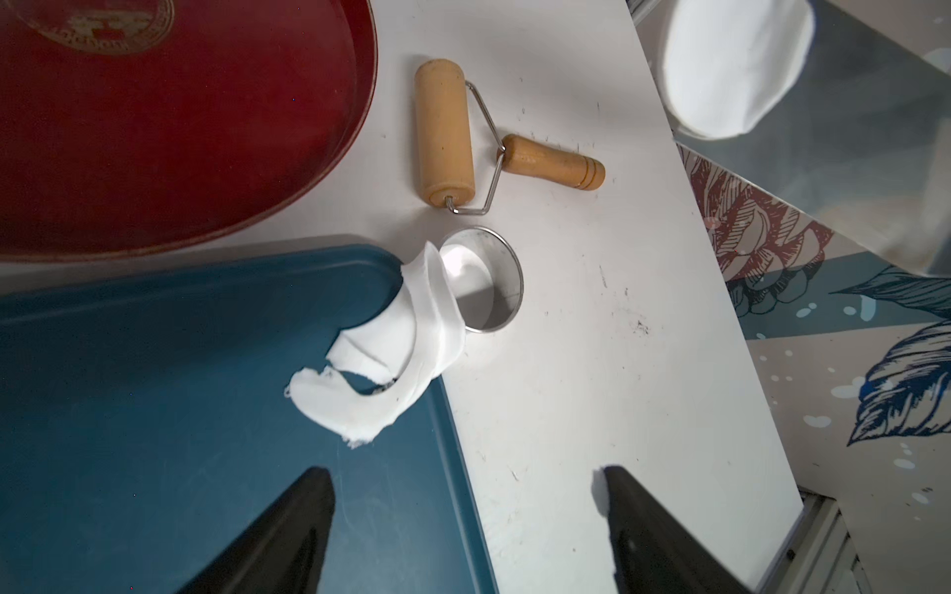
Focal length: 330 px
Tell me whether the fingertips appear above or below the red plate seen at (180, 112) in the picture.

Below.

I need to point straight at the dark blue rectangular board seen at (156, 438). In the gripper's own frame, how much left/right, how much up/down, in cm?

Left: 15.0 centimetres / down: 4.3 centimetres.

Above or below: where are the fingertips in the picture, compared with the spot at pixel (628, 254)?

Below.

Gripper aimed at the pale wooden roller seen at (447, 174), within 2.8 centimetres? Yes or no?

No.

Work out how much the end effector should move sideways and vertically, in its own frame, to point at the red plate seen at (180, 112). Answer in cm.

Left: 16.7 centimetres / up: 8.7 centimetres.

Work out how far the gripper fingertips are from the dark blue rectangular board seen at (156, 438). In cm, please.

~16.4 centimetres.

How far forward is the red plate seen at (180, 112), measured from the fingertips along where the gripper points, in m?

~0.153 metres.

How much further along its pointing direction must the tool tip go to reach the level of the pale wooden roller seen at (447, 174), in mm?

~175 millimetres.

